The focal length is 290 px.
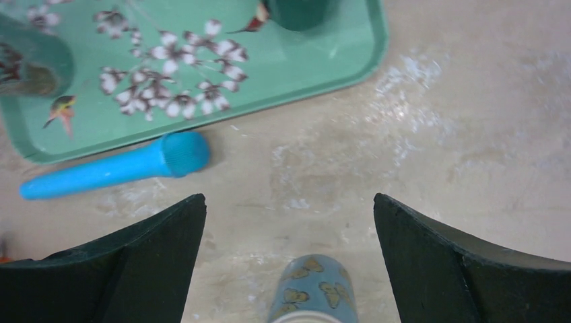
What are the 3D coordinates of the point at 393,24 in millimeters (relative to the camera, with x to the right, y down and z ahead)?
(105, -145, 298)

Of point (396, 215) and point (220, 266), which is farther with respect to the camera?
point (220, 266)

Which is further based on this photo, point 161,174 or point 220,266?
point 220,266

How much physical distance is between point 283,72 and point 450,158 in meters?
0.198

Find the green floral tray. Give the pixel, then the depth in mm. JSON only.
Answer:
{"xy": [289, 70], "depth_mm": 312}

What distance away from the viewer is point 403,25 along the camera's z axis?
29.7 cm

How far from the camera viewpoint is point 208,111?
327mm

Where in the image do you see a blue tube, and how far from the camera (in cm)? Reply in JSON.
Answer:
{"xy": [111, 168], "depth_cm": 31.4}

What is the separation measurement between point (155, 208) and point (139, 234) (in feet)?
0.937

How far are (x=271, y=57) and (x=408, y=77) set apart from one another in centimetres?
14.5

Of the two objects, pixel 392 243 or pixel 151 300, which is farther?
pixel 392 243

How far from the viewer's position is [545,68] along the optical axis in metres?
0.285

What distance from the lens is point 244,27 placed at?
0.313 meters

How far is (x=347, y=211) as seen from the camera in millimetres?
323

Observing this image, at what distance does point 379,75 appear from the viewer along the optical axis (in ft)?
1.000

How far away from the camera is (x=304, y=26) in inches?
11.19

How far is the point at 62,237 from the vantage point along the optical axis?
371 millimetres

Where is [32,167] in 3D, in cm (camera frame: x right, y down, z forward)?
(-32.7, 0.3, 36.6)
